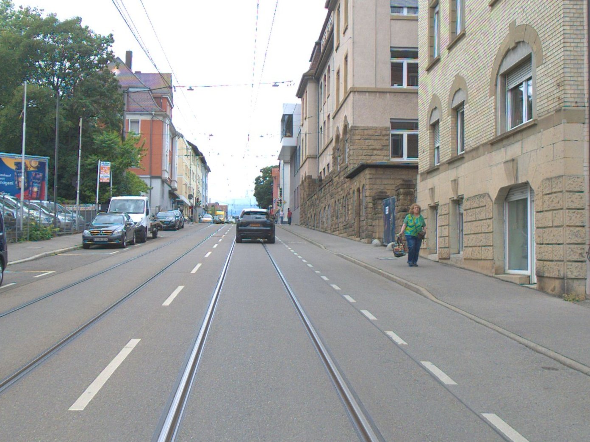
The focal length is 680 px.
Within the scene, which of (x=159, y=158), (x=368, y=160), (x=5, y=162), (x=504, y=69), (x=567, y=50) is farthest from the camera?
(x=159, y=158)

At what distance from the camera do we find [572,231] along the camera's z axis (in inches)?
506

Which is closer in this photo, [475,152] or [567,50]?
[567,50]

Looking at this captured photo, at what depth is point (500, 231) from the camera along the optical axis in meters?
16.5

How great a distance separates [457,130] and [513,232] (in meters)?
4.58

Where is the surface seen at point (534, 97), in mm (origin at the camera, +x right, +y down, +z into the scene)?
(5003, -2456, 14468)

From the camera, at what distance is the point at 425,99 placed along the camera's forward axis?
23.0 meters

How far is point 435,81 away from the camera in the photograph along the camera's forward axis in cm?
2183

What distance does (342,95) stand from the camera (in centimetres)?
4255

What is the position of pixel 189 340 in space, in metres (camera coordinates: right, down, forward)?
(-1.29, 1.40, 8.36)

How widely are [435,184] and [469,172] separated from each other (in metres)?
3.34

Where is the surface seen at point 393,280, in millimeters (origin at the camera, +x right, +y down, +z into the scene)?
(2341, 1355, 16417)

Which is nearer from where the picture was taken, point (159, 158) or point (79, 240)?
point (79, 240)

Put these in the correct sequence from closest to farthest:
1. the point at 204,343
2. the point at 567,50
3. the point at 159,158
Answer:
the point at 204,343 < the point at 567,50 < the point at 159,158

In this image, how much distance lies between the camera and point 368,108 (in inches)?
1525

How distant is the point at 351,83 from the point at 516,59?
79.2 ft

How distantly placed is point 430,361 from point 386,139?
32.0 m

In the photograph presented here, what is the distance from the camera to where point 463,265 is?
18871 millimetres

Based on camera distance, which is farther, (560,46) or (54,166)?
(54,166)

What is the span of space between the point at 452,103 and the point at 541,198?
6.83 m

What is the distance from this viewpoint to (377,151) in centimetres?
3863

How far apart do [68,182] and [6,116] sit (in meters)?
5.80

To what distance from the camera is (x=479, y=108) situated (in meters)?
17.7
